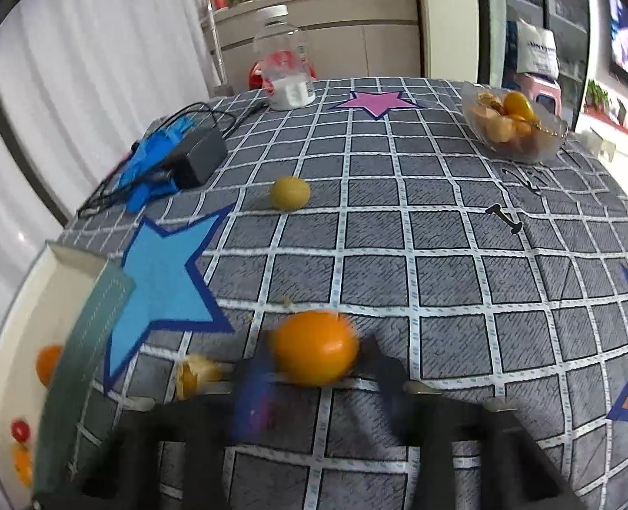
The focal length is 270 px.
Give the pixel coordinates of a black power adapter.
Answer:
(198, 157)

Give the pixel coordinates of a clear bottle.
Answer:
(283, 71)

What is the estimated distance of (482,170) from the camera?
0.623ft

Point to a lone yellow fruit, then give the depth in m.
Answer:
(290, 193), 0.181 m

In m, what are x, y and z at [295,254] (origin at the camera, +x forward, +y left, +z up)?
(0.166, 0.012, 0.000)

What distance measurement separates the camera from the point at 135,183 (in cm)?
24.2

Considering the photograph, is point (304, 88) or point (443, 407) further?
point (304, 88)

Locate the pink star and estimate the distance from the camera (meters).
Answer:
[377,102], 0.313 meters

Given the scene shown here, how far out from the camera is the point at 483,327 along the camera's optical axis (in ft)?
0.374

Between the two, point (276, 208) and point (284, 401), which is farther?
point (276, 208)

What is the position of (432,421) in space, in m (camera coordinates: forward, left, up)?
(0.060, -0.033, -0.047)

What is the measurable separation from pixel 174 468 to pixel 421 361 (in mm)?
140

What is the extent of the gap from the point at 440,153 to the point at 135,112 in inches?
38.42

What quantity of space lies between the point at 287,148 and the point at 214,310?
0.597 ft

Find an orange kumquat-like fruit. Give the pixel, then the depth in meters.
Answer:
[314,346], 0.102 meters

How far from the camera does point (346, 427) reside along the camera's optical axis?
0.324 feet

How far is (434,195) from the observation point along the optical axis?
179 millimetres

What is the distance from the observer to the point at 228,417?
0.068m

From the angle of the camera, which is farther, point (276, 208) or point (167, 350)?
point (276, 208)

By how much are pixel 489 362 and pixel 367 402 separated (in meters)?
0.063

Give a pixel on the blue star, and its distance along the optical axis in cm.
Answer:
(164,283), 17.0 cm

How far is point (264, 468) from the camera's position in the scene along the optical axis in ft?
0.297

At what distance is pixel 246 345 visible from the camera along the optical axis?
13.3 cm
